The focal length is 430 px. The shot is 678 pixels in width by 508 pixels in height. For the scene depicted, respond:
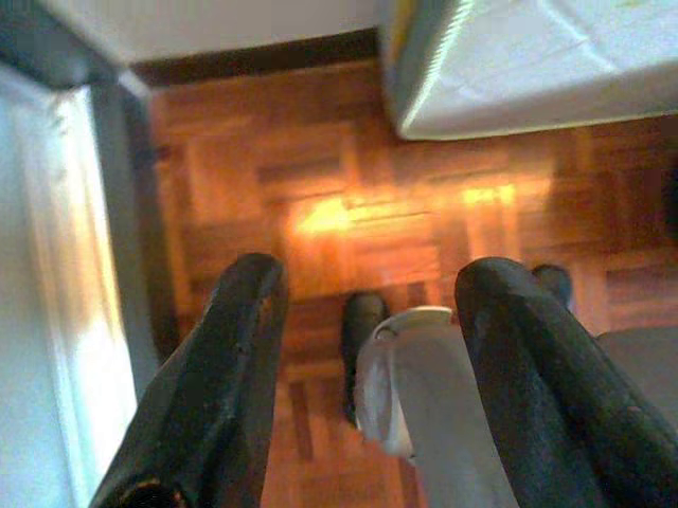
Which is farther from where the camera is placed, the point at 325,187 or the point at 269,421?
the point at 325,187

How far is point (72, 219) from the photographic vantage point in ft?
1.791

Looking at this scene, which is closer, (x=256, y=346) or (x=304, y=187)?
(x=256, y=346)

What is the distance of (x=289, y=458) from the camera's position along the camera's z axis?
0.660 m

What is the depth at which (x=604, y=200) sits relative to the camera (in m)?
0.646

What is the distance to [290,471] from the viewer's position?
661mm

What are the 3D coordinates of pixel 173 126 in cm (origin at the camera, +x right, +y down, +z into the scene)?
(-25.6, -19.5, 64.6)

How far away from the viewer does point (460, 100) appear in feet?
1.480

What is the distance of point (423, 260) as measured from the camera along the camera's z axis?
65.0cm

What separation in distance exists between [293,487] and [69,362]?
14.78 inches

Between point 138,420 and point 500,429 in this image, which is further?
point 500,429

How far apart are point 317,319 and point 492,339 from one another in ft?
1.893

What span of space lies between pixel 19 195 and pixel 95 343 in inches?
7.86

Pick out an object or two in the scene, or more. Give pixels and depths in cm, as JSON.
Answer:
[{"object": "mattress", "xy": [509, 64], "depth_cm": 37.5}]

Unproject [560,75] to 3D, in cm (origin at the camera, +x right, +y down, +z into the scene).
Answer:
(21.7, -17.7, 41.8)

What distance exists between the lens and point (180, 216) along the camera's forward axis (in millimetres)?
657

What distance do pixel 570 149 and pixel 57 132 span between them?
0.723 meters

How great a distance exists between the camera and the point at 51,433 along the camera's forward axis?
0.501 m
